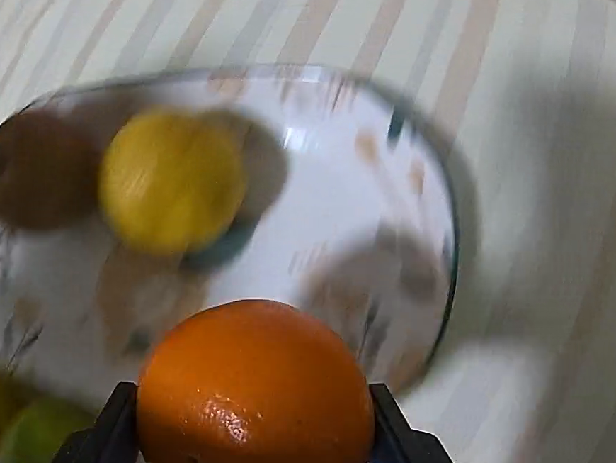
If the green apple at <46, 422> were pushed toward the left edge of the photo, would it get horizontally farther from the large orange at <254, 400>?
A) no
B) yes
B
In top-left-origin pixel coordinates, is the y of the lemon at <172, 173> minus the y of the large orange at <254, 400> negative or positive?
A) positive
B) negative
B
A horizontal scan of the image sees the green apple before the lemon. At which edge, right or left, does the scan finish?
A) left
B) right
B
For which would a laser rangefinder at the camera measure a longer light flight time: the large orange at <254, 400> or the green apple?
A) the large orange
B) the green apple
B
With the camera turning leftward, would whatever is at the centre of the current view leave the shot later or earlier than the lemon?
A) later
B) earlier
B
